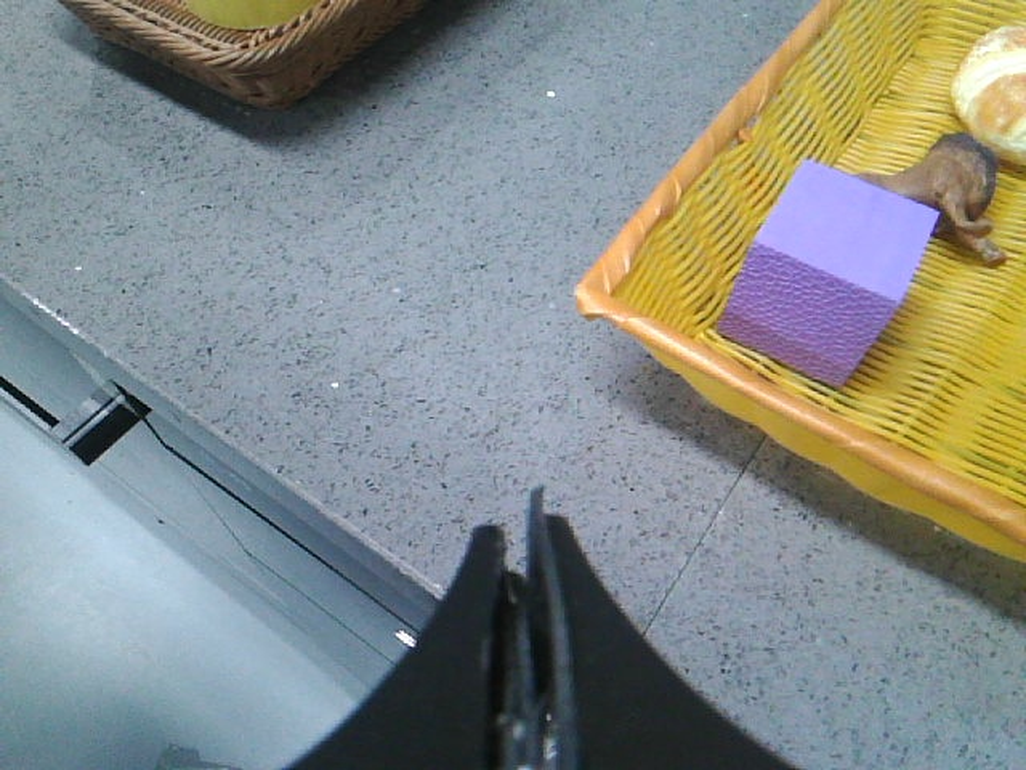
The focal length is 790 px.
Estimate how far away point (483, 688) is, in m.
0.073
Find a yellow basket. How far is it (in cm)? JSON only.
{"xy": [924, 429], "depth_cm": 33.7}
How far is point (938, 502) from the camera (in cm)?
26.1
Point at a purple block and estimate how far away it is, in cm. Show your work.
Location: (836, 255)
Endpoints: (784, 362), (868, 185)
Apparent size = sqrt((868 - 784)^2 + (362 - 185)^2) = 196 px
Real size: about 8.0 cm
Distance = focal length * real size / apparent size = 790 * 8.0 / 196 = 32.2 cm
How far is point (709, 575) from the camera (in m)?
0.316
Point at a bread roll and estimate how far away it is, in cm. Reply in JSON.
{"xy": [988, 87], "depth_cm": 41.8}
